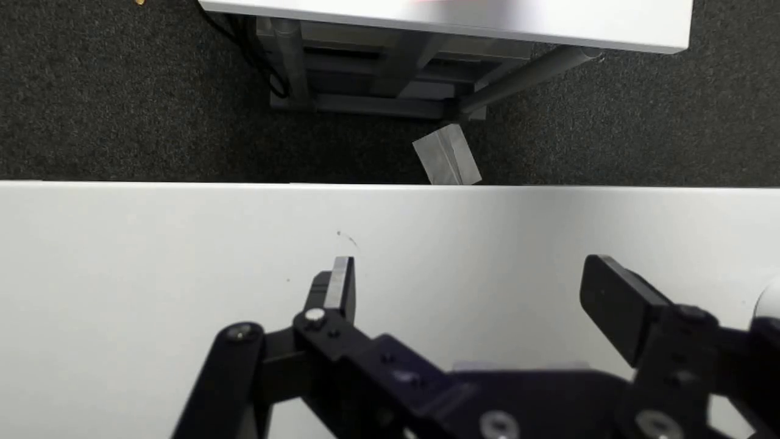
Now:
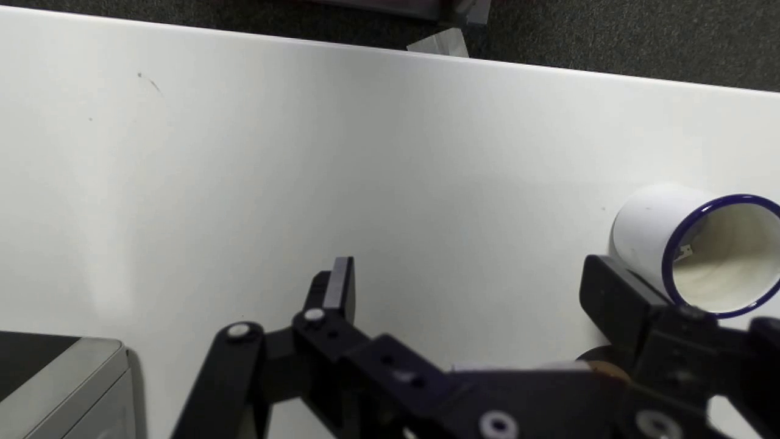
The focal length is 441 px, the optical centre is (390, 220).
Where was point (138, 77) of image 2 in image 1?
[350, 241]
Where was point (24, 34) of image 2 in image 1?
[243, 213]
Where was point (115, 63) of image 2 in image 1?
[329, 230]
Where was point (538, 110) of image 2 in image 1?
[696, 230]
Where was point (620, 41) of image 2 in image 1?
[595, 123]
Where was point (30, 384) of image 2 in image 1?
out of view
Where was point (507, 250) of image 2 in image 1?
hidden
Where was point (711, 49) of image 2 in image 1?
[670, 124]
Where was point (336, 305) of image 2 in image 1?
on the gripper
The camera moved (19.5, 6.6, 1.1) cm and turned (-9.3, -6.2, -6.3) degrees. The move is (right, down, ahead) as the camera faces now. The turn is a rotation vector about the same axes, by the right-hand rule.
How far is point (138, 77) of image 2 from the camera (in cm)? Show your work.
In image 1: (350, 241)
Lens distortion: small
With the camera's turn undone = (350, 241) rotated by (9.3, 6.2, 6.3) degrees = (400, 167)
Shift in x = 400 - 138 = 262 px
Pixels from centre = 400 - 390 = 10 px
Depth = (focal length * move right - pixels from centre * move ahead) / shift = (441 * 19.5 - 10 * 1.1) / 262 = (8599.5 - 11) / 262 = 8588.5 / 262 = 32.8 cm
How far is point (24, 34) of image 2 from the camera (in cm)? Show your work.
In image 1: (243, 213)
Lens distortion: small
With the camera's turn undone = (243, 213) rotated by (9.3, 6.2, 6.3) degrees = (298, 128)
Shift in x = 298 - 24 = 274 px
Pixels from centre = 298 - 390 = -92 px
Depth = (focal length * move right - pixels from centre * move ahead) / shift = (441 * 19.5 - (-92) * 1.1) / 274 = (8599.5 - (-101.2)) / 274 = 8700.7 / 274 = 31.8 cm
